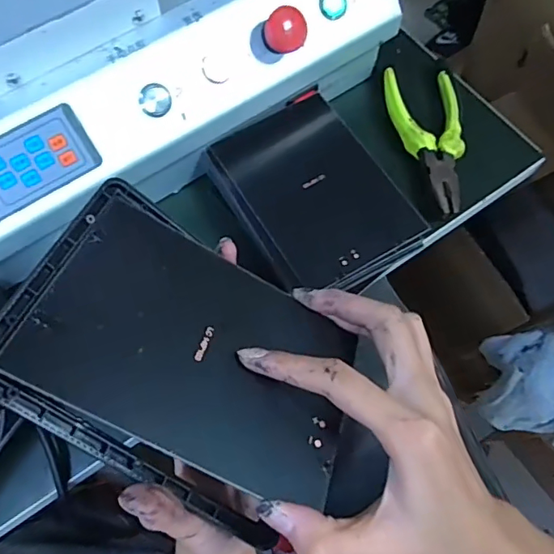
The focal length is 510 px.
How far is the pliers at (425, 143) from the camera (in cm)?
42.2
